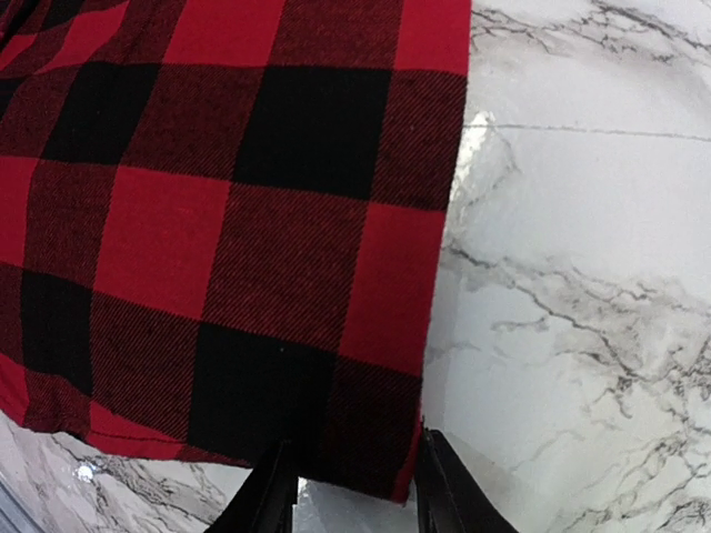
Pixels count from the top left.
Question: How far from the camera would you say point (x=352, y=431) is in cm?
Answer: Approximately 9.3 centimetres

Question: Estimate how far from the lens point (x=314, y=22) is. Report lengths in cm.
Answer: Approximately 10.4 centimetres

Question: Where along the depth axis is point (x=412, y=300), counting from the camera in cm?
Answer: Approximately 9.2 centimetres

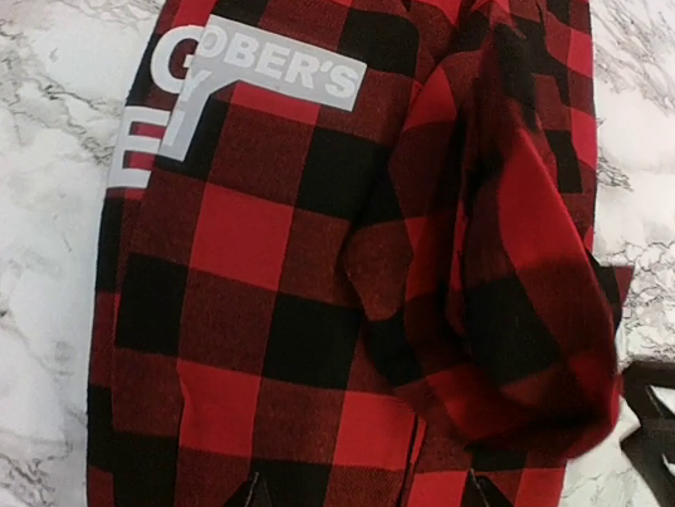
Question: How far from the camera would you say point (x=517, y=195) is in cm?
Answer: Approximately 12.2 centimetres

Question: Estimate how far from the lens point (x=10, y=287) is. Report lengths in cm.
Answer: Approximately 14.8 centimetres

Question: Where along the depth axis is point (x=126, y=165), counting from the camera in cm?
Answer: Approximately 15.8 centimetres

